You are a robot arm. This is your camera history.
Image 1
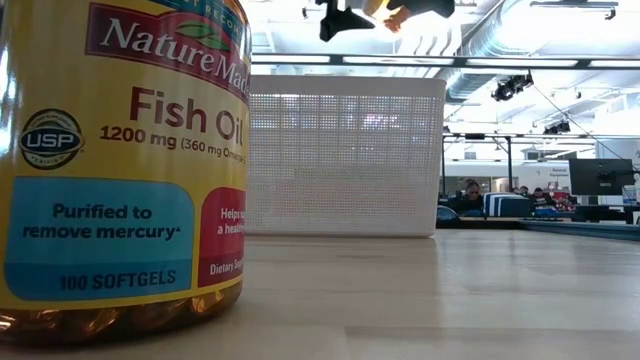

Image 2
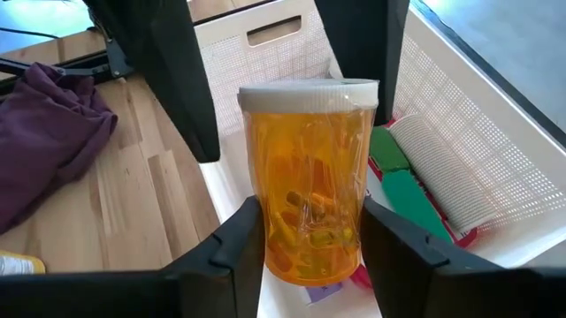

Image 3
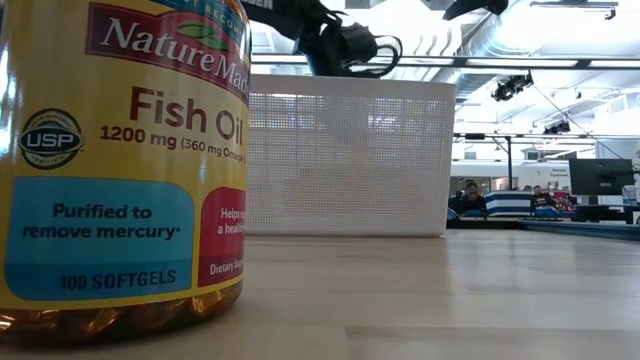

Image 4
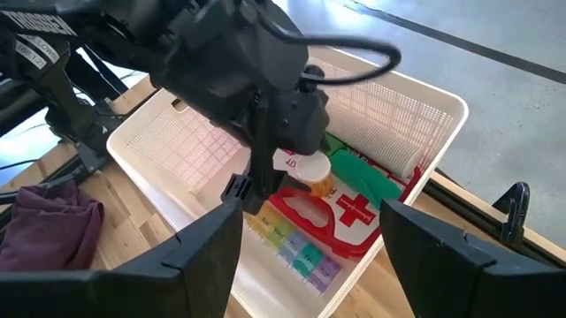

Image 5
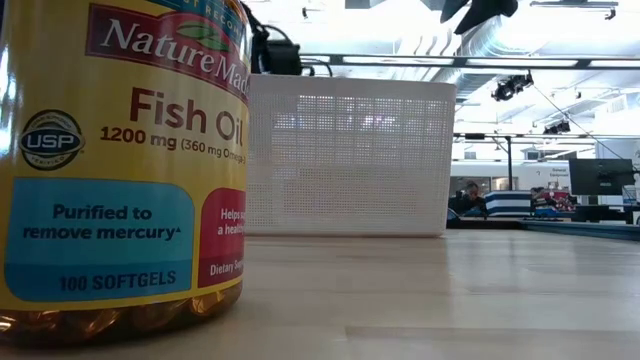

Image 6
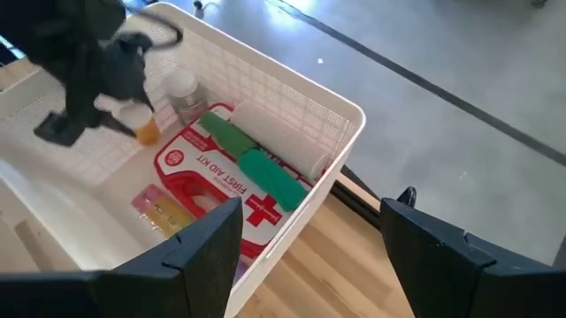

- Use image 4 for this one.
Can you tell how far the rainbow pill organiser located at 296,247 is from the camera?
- about 46.5 cm
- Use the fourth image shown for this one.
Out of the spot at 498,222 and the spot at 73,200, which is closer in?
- the spot at 498,222
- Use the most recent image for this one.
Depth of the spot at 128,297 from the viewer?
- about 4.2 cm
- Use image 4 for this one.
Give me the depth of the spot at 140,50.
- about 21.9 cm
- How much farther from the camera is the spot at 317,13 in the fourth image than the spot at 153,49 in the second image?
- 215.4 cm
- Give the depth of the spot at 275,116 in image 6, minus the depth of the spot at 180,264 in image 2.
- 38.6 cm
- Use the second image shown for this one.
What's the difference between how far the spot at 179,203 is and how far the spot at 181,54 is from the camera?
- about 39.3 cm
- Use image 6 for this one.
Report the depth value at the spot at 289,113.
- about 42.3 cm
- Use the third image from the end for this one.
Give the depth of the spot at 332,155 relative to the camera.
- about 43.6 cm
